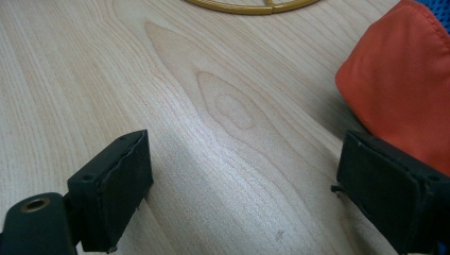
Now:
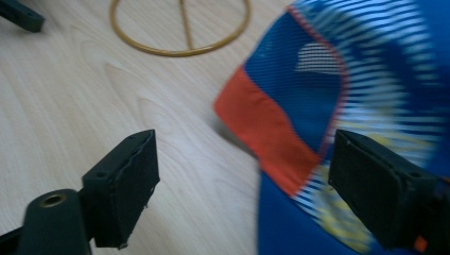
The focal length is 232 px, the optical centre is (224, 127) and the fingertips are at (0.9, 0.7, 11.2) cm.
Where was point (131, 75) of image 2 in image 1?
[183, 39]
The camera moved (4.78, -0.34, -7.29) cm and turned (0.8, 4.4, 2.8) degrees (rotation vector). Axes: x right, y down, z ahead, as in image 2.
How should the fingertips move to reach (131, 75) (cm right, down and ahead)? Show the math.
Match in image 1: (183, 39)
Lens distortion: small
Without the rotation = (183, 39) rotated by (-0.8, -4.4, -2.8) degrees = (160, 44)
Parallax in y = 44 - 75 = -31 px
Pixels from centre = 44 - 127 = -83 px
Depth = (focal length × move down - pixels from centre × move ahead) / parallax = (232 × (-0.34) - (-83) × (-7.29)) / (-31) = (-78.88 - 605.07) / (-31) = -683.95 / (-31) = 22.1 cm
Right of the camera ≈ -9.0 cm
Down from the camera ≈ -4.9 cm
Offset = (right, down, depth) - fingertips = (-9.0, -4.9, 22.1) - (0.9, 0.7, 11.2) = (-9.9, -5.6, 10.9) cm
Would the fingertips close on that exact spot? no
